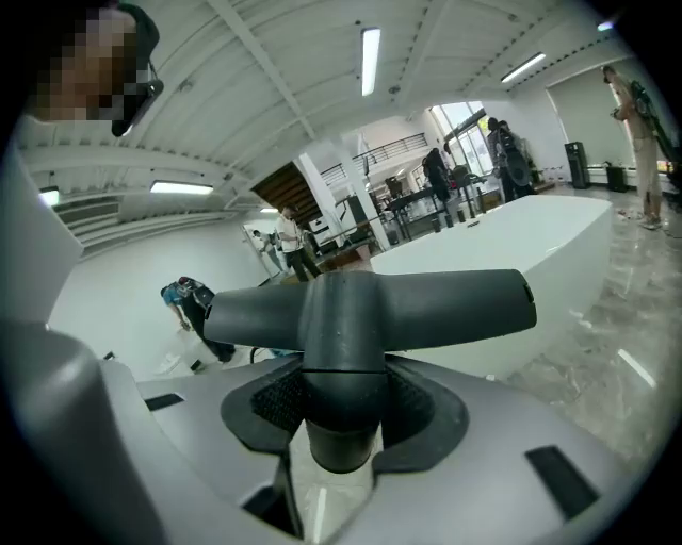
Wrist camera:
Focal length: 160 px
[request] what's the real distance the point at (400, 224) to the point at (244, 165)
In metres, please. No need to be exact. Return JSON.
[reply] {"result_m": 3.5}
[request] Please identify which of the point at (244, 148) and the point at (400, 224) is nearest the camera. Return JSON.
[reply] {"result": "point at (244, 148)"}
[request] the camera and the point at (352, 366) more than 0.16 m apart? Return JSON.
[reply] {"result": false}
